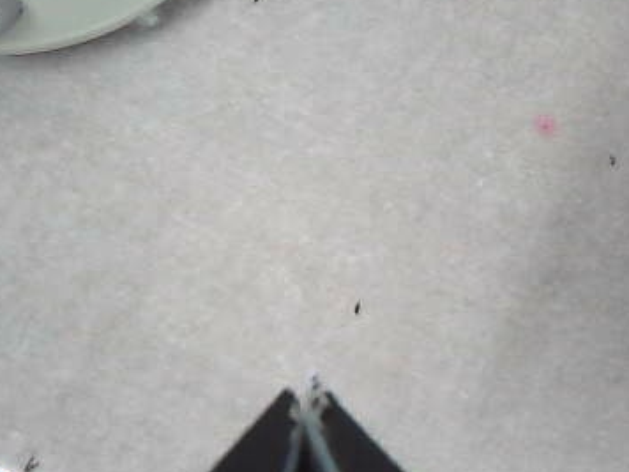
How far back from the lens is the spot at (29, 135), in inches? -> The camera is 15.3 in from the spot at (29, 135).
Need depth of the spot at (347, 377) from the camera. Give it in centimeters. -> About 37.3 cm from the camera.
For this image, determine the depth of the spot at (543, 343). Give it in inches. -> It's about 15.0 in away.
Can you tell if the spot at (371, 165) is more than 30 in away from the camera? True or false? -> false
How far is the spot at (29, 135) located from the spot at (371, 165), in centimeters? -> ~16.8 cm
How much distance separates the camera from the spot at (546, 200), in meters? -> Around 0.397 m.
